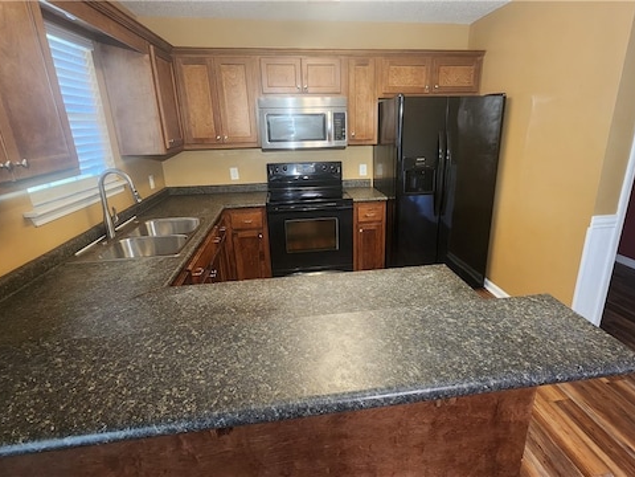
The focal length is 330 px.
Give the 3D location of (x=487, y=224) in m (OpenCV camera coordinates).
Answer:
(1.55, -0.13, 2.91)

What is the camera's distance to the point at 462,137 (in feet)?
9.04

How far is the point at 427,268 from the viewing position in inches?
57.6

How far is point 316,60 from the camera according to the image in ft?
9.69

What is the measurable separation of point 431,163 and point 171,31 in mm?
2590

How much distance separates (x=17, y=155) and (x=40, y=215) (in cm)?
64

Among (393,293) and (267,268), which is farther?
(267,268)

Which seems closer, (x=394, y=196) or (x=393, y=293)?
(x=393, y=293)

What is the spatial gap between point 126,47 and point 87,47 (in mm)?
240

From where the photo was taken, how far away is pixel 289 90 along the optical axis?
3015mm

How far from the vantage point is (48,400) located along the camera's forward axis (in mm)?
692

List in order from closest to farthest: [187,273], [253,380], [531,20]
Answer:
[253,380], [187,273], [531,20]

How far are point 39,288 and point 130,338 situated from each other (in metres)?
0.98

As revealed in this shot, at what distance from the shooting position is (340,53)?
2.94 m

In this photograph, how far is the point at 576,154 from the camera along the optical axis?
2032 millimetres

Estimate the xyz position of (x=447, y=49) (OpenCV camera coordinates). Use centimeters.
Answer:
(128, -184, 316)

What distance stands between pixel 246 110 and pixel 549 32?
2.41 meters

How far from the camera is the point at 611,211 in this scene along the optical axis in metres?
1.96

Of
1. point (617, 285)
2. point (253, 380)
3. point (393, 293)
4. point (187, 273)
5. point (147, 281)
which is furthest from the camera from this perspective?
point (617, 285)

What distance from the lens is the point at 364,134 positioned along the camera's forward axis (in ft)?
10.5

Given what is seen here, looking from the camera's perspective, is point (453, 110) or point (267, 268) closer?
point (453, 110)

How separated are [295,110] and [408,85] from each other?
109cm

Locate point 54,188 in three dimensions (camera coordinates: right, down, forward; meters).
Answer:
(-1.36, -0.26, 1.84)
